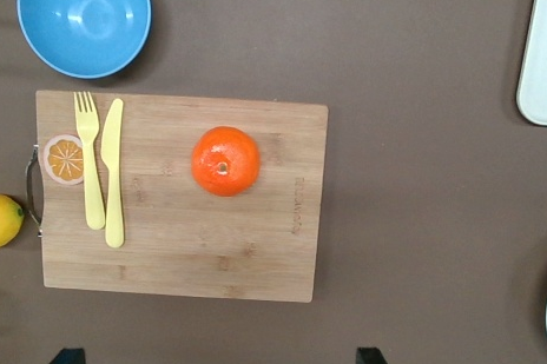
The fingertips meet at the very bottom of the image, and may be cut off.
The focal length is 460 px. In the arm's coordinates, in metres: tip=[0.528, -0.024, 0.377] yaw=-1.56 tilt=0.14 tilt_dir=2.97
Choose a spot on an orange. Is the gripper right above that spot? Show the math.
Orange: at (225, 160)
Going straight down, the gripper lands at: (249, 175)
Gap right in the picture ≈ -0.023 m
Gap up in the picture ≈ 0.017 m
Picture right, in the arm's axes = (cos(yaw), sin(yaw)) = (cos(-1.56), sin(-1.56)) = (0.011, -1.000)
Picture up, in the arm's axes = (-sin(yaw), cos(yaw)) = (1.000, 0.011)
Move = gap right * picture right + gap up * picture up = -0.023 * (0.011, -1.000) + 0.017 * (1.000, 0.011) = (0.017, 0.023) m
New position = tip + move = (0.528, -0.024) + (0.017, 0.023) = (0.545, -0.001) m
Length of the move = sqrt(0.017^2 + 0.023^2) = 0.029 m
Lined up (within 0.02 m)? 0.029 >= 0.02, so no
